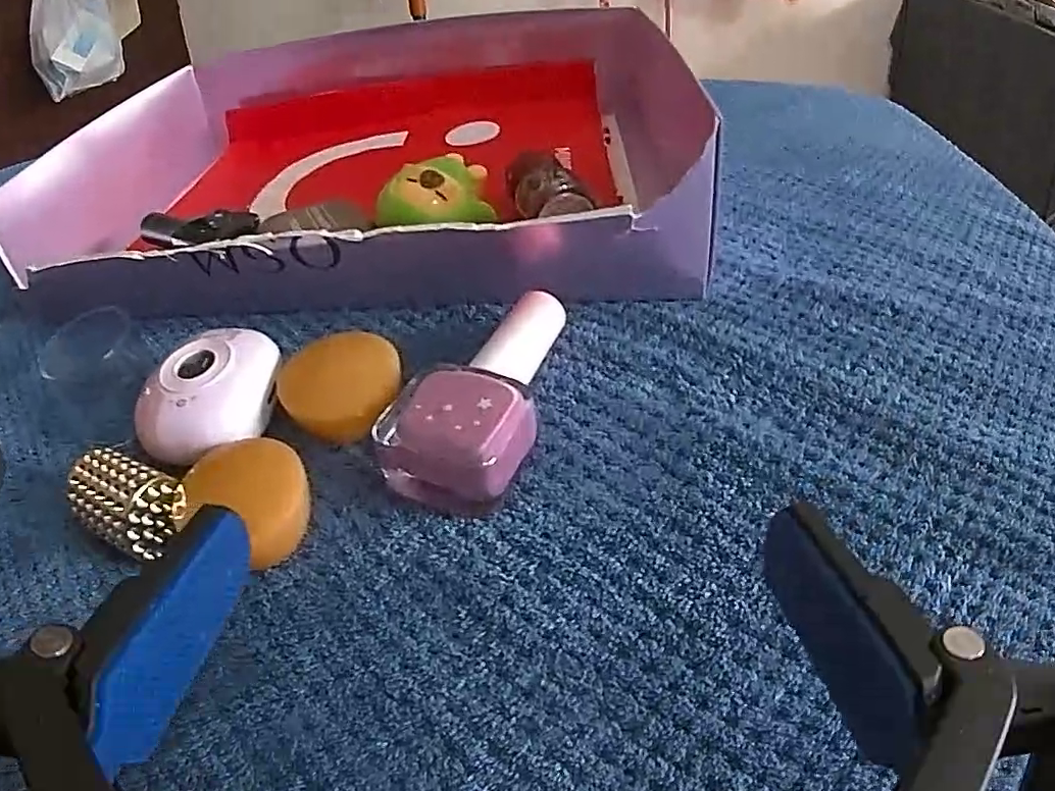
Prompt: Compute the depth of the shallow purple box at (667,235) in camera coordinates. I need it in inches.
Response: That's 7.8 inches.

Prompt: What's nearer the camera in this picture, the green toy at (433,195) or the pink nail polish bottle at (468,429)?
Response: That's the pink nail polish bottle.

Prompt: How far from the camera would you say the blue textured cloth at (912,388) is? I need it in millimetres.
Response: About 170 millimetres from the camera.

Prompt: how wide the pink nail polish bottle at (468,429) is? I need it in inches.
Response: 1.3 inches wide.

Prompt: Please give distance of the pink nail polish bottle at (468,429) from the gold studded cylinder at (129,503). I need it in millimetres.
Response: That's roughly 93 millimetres.

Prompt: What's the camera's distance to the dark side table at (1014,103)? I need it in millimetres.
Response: Maybe 836 millimetres.

